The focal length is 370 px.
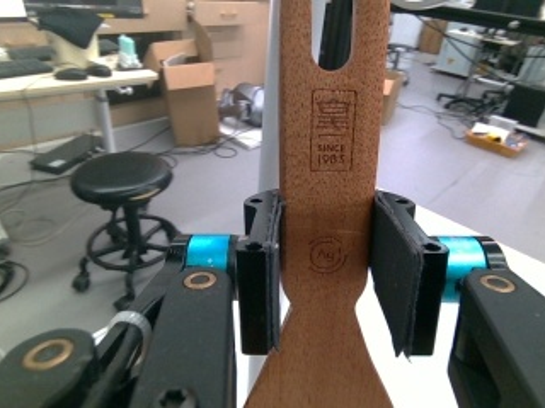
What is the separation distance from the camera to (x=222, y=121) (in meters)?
2.81

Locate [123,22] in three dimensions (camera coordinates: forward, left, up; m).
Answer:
(2.397, 0.950, 1.160)

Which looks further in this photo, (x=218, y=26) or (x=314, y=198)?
(x=218, y=26)

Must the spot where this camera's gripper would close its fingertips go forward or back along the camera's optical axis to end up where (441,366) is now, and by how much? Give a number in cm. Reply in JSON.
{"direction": "forward", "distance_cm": 35.8}

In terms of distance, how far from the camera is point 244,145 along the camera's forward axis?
258.6 cm

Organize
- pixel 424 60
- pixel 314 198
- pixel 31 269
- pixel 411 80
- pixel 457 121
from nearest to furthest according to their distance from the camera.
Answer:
pixel 314 198, pixel 31 269, pixel 457 121, pixel 411 80, pixel 424 60

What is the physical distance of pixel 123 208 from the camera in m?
1.28

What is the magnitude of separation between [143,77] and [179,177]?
29.71 inches

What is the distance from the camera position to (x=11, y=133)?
1704 millimetres

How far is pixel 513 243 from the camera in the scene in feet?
6.06

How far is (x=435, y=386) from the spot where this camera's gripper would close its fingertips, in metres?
0.44

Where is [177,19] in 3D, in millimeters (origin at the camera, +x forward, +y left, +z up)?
(2658, 671, 1318)

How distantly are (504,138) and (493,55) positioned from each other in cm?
170.1

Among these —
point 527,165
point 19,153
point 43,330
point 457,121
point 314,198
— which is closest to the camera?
point 314,198

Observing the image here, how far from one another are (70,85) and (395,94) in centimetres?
270.7

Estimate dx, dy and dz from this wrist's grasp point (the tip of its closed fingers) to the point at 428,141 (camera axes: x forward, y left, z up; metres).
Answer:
(2.890, -1.279, 0.523)

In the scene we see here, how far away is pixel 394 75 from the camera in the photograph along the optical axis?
3250 millimetres

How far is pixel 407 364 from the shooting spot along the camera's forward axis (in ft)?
1.54

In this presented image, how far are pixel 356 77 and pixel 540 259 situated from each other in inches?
84.68

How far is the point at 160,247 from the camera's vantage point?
57.36 inches

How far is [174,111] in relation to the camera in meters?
2.37

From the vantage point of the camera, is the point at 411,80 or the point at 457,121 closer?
the point at 457,121

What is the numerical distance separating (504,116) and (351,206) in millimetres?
3968

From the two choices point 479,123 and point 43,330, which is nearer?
point 43,330

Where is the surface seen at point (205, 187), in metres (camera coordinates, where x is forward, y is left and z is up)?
(2.084, 0.372, 0.090)

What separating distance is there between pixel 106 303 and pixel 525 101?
11.948ft

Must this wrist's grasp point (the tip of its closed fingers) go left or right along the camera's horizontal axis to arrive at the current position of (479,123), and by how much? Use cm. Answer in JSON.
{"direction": "right", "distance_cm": 180.7}
